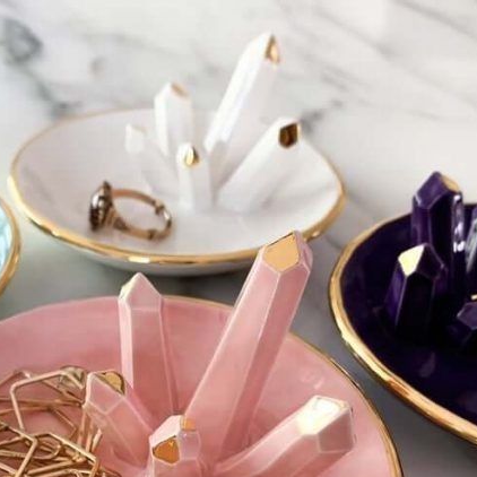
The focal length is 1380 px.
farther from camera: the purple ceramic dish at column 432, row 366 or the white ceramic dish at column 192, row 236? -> The white ceramic dish
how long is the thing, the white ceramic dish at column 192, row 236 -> 9.6 centimeters
